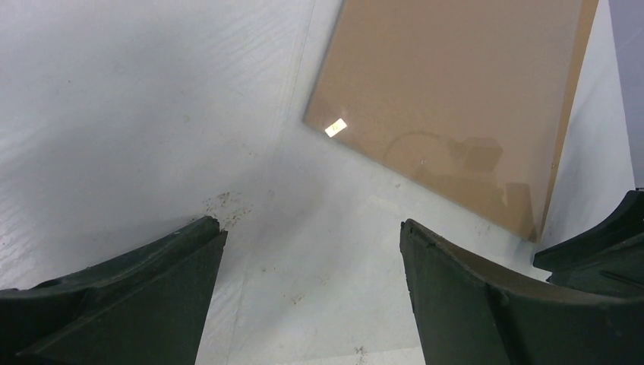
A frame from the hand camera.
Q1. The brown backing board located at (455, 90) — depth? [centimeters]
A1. 24 centimeters

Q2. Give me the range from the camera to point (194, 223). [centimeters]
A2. 13 centimeters

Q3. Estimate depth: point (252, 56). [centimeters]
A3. 15 centimeters

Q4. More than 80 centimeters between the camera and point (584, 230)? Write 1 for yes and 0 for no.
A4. 0

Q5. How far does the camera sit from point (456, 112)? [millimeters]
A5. 242 millimeters

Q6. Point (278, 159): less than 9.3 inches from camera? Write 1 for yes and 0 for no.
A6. 1

